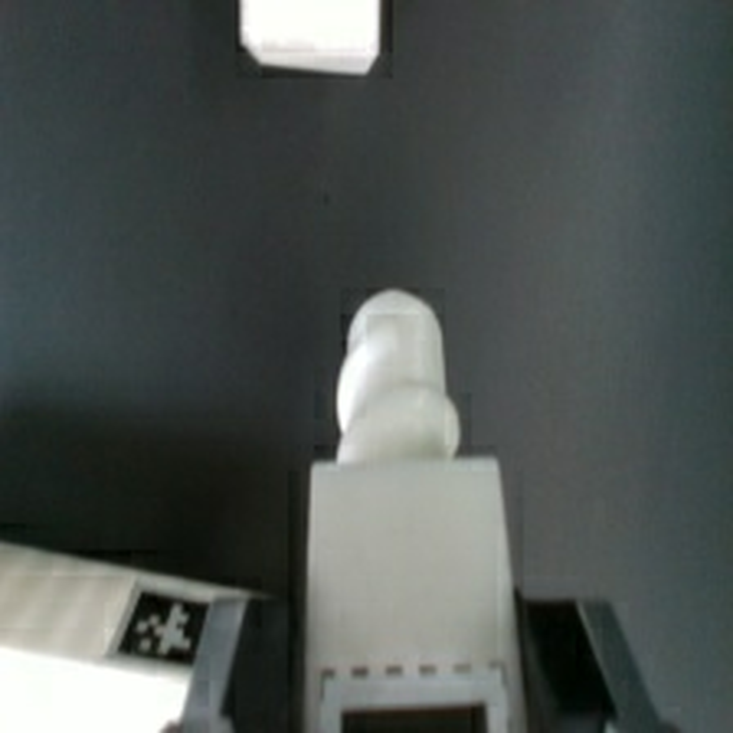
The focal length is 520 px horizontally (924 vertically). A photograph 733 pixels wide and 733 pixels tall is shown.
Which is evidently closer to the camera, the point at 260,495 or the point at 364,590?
the point at 364,590

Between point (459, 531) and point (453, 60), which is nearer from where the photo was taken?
point (459, 531)

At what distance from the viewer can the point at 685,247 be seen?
161 mm

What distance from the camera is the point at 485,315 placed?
159 millimetres

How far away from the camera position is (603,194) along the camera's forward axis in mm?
157

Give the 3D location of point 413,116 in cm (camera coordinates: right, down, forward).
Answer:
(1.2, -4.0, 15.0)

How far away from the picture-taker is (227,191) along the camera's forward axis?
148 millimetres

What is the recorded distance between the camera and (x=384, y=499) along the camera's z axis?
3.04 inches

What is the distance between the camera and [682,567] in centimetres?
17.5

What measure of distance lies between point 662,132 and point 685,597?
0.088 m

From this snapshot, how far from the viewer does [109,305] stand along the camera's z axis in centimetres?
14.9

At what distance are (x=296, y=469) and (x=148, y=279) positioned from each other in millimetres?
53

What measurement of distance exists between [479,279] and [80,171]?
0.116 m

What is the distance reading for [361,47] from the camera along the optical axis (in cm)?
11.7

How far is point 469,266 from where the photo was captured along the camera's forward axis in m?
0.156

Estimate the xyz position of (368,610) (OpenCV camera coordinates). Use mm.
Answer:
(-1, 20, 73)

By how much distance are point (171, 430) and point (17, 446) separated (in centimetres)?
4.4

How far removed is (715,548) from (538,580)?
0.201 feet

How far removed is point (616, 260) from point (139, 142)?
0.142 m

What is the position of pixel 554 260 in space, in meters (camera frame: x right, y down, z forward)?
(0.056, -0.017, 0.158)

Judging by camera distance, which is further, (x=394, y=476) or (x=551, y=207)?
(x=551, y=207)
